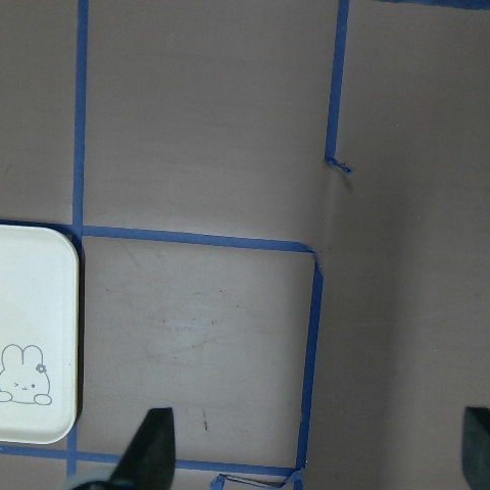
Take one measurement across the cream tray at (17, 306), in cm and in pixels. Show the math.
Physical size ~ 22.9 cm
Edge pixels: (20, 222), (20, 442)
Size in the image = 442 - 222 = 220 px
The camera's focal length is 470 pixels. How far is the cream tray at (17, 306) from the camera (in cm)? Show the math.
Distance = focal length * physical size / size in the image = 470 * 22.9 / 220 = 48.9 cm
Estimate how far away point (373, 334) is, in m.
0.477
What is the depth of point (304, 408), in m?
0.488
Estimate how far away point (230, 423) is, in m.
0.490
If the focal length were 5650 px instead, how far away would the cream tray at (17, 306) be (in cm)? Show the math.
Distance = focal length * physical size / size in the image = 5650 * 22.9 / 220 = 588.1 cm
